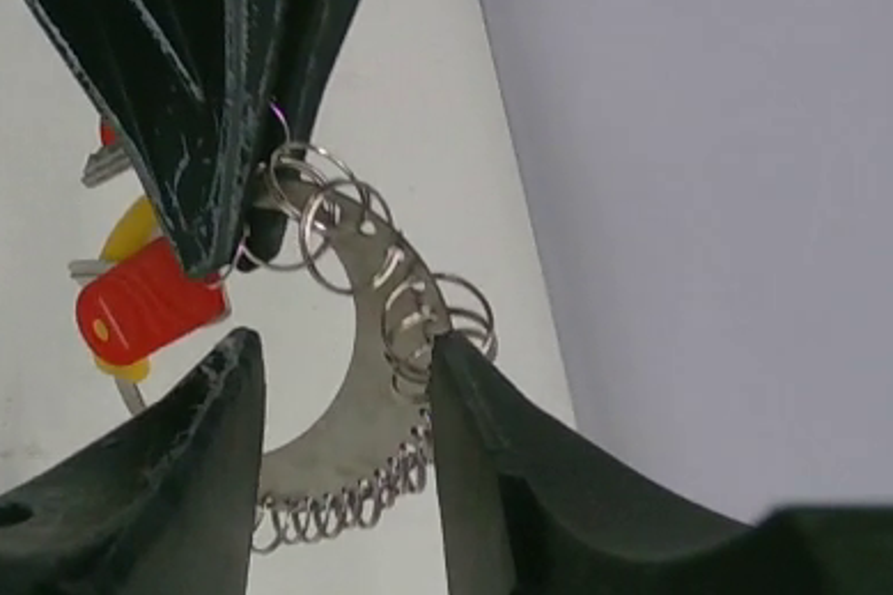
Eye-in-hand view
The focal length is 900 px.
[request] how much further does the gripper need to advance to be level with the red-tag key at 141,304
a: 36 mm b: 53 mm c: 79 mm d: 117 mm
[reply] a
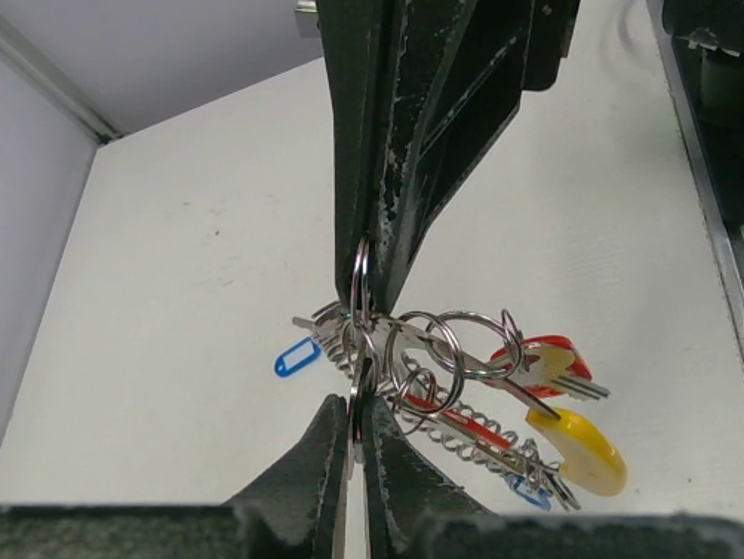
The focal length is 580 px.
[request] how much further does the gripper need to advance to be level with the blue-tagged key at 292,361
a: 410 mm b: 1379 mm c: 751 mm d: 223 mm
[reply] d
